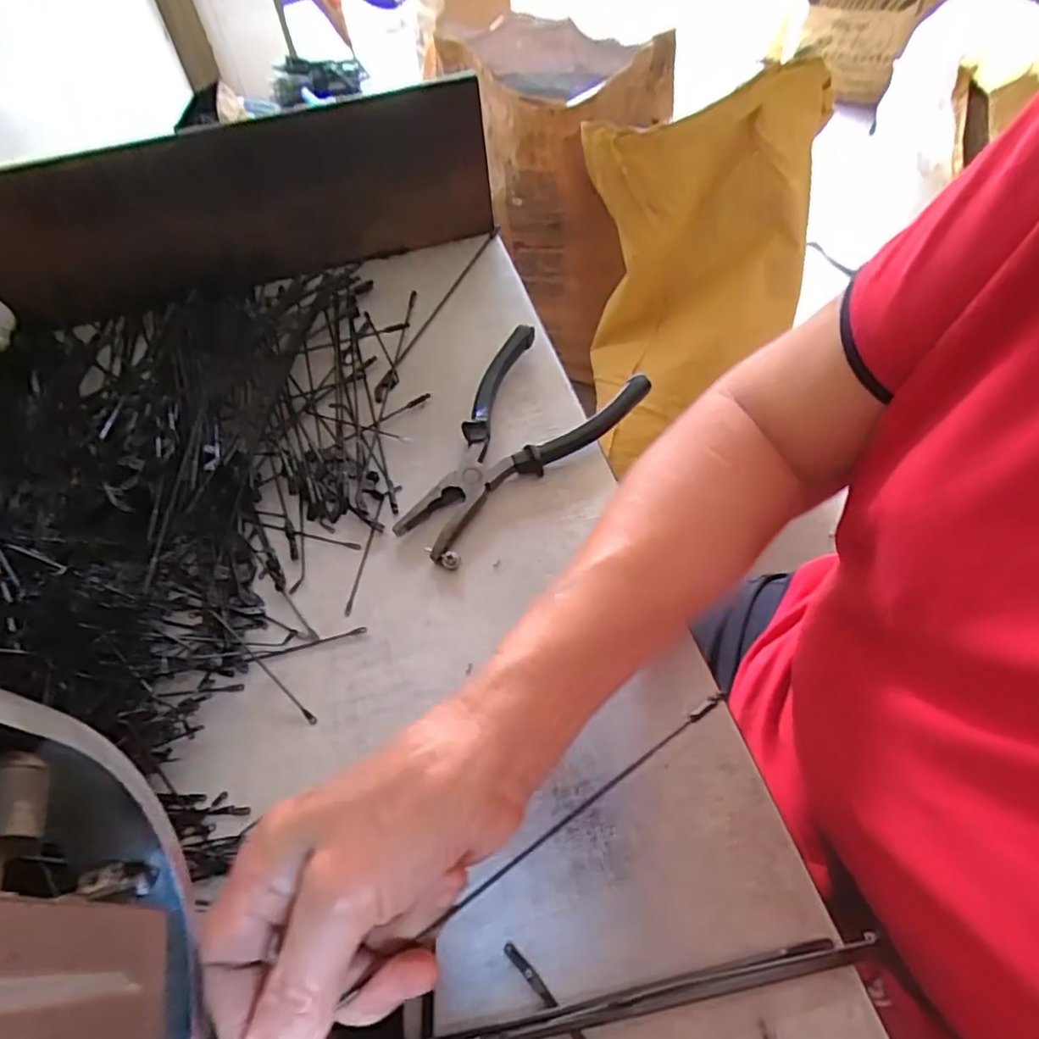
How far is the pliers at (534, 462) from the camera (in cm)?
38.6
